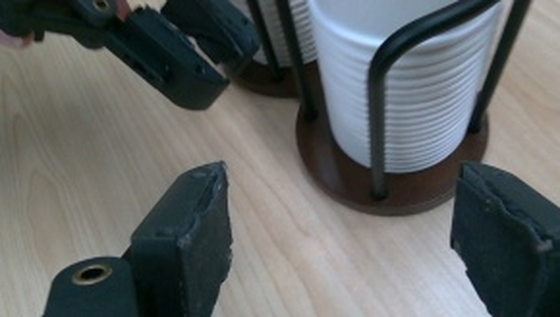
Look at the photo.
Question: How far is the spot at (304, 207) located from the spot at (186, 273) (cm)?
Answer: Looks like 16.8 centimetres.

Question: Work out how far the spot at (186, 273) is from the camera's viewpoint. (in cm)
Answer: Around 6.8 centimetres.

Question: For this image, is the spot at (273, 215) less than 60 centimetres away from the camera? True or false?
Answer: True

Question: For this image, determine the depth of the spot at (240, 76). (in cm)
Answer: It's about 27.7 centimetres away.

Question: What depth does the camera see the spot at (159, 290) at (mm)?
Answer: Close to 68 millimetres.

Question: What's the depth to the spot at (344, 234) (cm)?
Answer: 22.1 centimetres or so.

